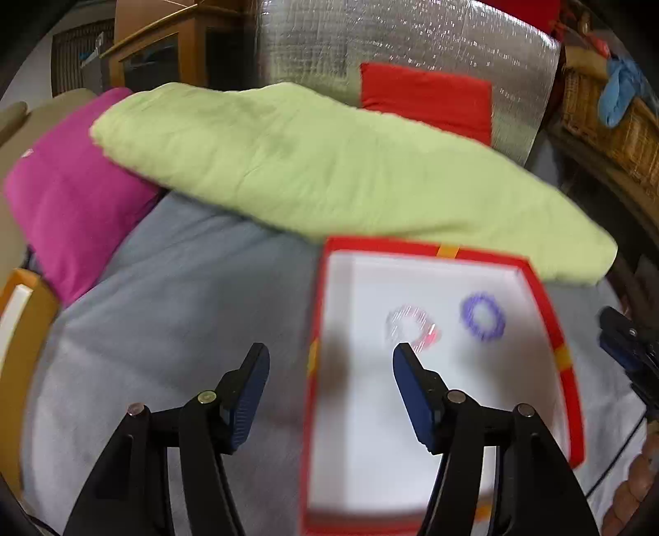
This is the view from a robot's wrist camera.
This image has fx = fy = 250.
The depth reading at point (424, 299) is 24.2 cm.
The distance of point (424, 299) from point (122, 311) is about 32.7 cm.
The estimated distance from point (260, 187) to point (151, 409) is 24.2 cm.
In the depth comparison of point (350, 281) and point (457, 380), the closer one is point (457, 380).
